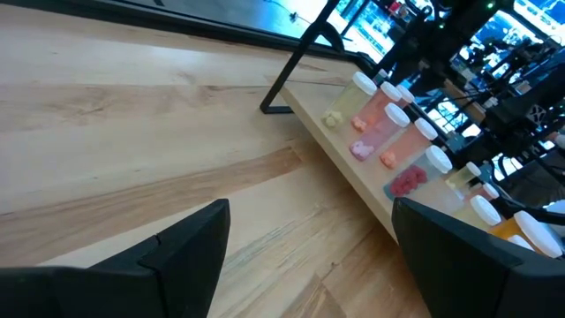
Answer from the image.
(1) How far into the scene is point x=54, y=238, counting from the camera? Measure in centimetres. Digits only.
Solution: 15.1
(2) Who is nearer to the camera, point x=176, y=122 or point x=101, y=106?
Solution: point x=101, y=106
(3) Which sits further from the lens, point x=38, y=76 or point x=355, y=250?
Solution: point x=355, y=250
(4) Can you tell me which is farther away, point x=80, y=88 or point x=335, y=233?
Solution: point x=335, y=233
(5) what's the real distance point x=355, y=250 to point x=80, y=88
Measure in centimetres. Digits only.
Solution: 27.2
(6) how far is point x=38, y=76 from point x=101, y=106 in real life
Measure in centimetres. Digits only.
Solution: 4.4
